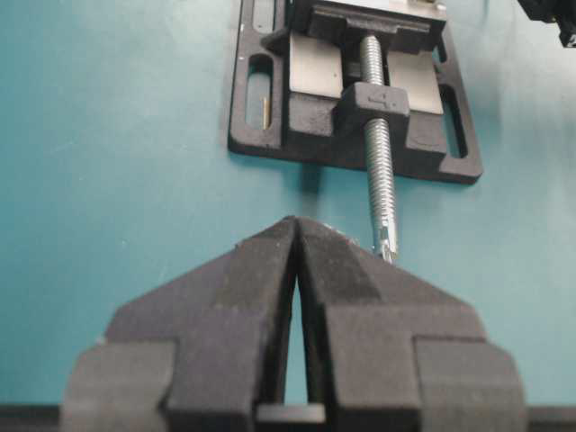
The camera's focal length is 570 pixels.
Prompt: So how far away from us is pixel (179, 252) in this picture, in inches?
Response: 12.0 inches

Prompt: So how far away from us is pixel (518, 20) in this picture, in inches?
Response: 19.7 inches

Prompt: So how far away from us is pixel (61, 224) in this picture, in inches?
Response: 11.8 inches

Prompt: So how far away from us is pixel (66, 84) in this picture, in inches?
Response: 13.9 inches

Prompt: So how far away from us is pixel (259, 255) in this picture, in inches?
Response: 4.4 inches

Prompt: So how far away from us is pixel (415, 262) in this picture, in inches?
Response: 13.0 inches

